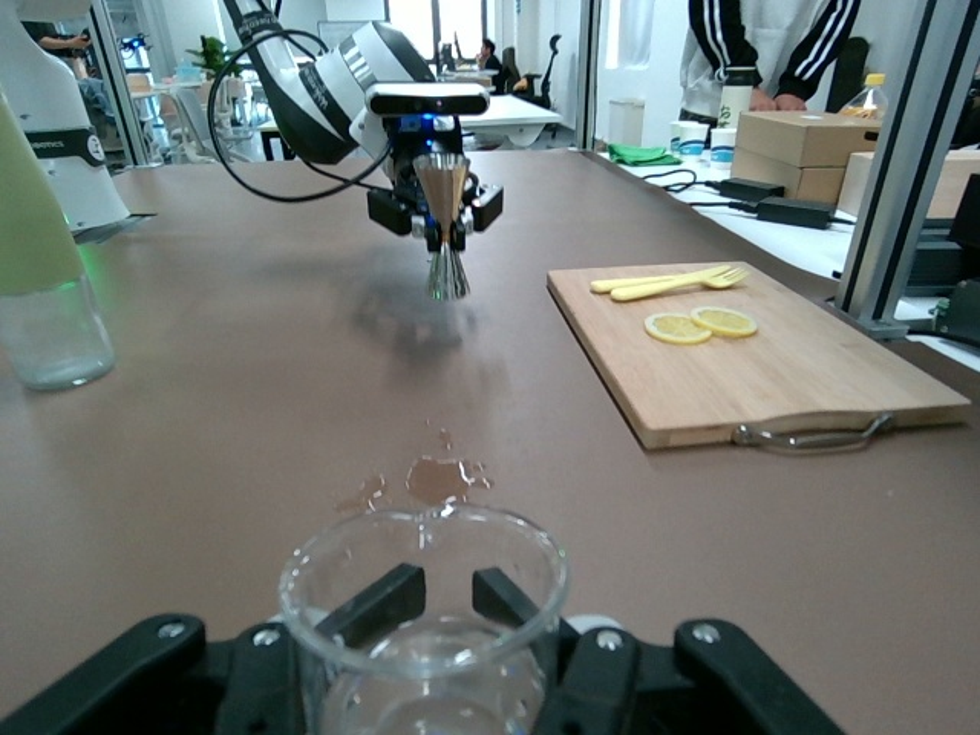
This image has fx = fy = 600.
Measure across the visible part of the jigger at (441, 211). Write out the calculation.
Actual span ≈ 12.1 cm
Opposite edges: (441, 153), (441, 299)
Span in pixels = 299 - 153 = 146 px
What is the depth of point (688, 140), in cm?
146.6
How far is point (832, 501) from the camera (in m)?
0.347
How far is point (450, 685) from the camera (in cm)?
11.1
